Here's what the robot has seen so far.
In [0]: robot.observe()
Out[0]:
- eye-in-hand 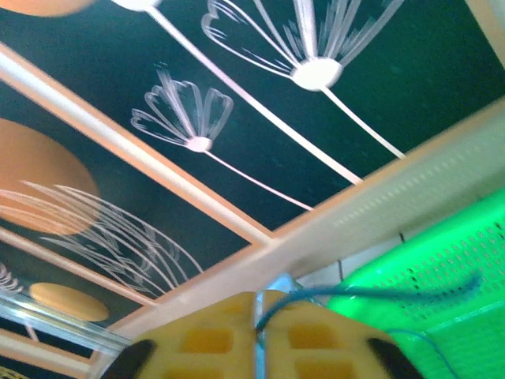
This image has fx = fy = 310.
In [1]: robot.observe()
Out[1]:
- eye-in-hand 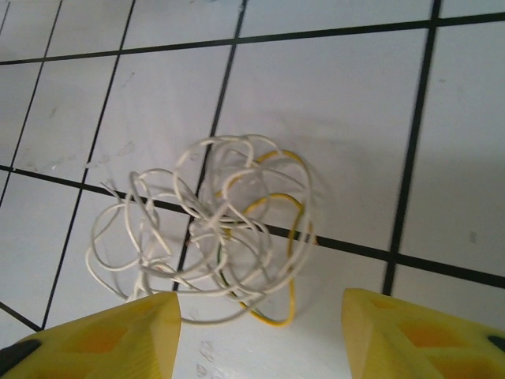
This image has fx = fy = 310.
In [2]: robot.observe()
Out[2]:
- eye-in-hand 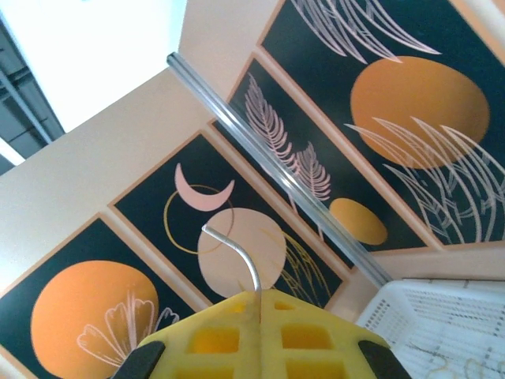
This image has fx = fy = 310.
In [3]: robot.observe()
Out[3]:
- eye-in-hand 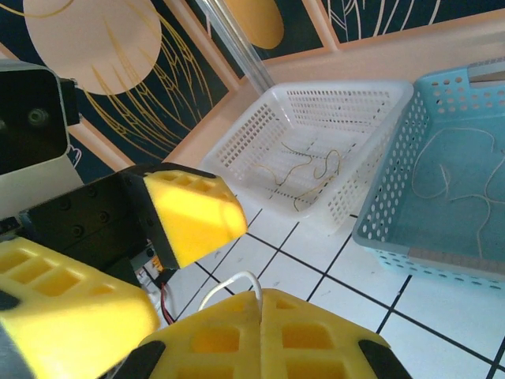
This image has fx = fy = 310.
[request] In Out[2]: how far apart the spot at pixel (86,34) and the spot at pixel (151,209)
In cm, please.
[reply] Around 119.8 cm, point to point.
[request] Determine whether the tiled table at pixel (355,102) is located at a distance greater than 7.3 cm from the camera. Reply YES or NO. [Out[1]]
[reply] YES.
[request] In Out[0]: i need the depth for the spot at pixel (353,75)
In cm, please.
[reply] 28.2 cm or so.
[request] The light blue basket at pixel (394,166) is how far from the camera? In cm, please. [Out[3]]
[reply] The depth is 40.9 cm.
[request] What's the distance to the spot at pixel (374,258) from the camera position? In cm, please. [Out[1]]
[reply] Estimated at 12.4 cm.
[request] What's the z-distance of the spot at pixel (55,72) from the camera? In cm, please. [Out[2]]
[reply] Estimated at 220.1 cm.
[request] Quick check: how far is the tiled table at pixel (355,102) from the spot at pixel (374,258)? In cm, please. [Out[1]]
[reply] I get 6.8 cm.
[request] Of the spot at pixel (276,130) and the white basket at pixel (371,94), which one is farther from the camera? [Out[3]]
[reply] The spot at pixel (276,130) is farther.
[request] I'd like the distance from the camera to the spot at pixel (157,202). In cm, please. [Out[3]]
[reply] The camera is 16.8 cm from the spot at pixel (157,202).
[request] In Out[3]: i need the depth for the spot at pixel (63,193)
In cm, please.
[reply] It's 16.0 cm away.
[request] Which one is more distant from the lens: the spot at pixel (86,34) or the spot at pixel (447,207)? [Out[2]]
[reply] Farther: the spot at pixel (86,34)
